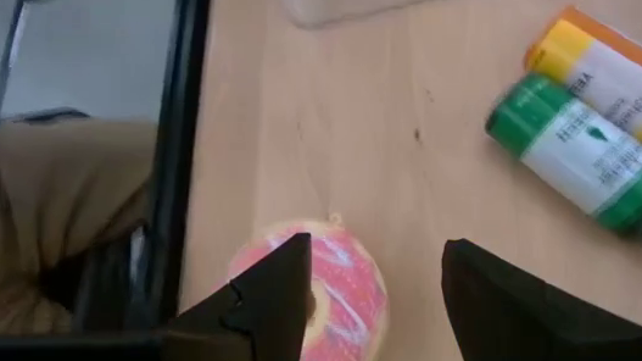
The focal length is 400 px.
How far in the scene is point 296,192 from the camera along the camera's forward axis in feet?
0.743

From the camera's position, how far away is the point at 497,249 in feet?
0.594

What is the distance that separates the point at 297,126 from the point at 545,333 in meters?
0.194

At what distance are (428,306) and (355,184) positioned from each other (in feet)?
0.238

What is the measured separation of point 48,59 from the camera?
1.747 m

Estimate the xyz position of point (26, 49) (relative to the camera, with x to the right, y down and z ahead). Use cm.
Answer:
(-130.2, -57.9, 181.9)

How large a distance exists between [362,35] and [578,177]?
0.143m

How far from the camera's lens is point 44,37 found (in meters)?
1.794

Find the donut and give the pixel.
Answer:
[319,307]

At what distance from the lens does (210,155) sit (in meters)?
0.255

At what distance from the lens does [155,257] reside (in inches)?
9.68

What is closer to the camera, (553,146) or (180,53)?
(553,146)

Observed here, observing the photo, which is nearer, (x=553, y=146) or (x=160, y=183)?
(x=553, y=146)

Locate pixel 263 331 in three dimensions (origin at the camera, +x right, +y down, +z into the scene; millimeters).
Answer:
(-9, 23, 62)

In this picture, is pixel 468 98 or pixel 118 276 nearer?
pixel 468 98

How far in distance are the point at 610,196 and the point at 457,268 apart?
0.326 ft

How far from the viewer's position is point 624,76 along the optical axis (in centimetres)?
15.0

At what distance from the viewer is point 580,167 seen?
0.152 m
